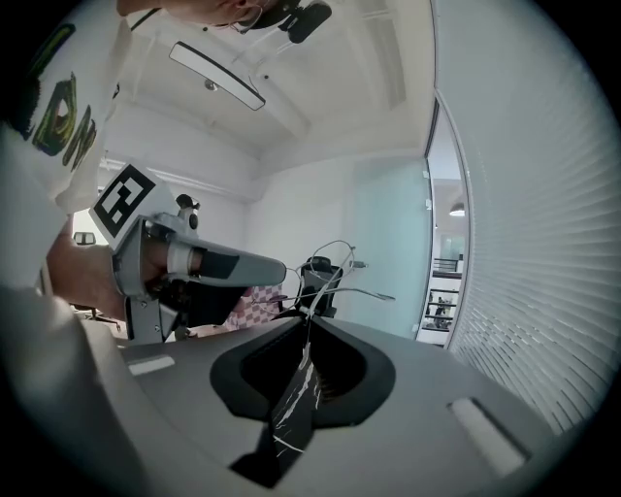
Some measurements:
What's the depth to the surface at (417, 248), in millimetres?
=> around 1421 mm
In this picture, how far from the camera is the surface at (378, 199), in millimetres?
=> around 1653 mm
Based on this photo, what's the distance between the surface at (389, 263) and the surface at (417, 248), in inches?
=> around 14.1 in
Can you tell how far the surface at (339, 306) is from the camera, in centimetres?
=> around 182.2 cm
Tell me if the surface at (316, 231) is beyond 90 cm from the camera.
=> yes
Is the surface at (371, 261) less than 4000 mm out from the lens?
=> yes
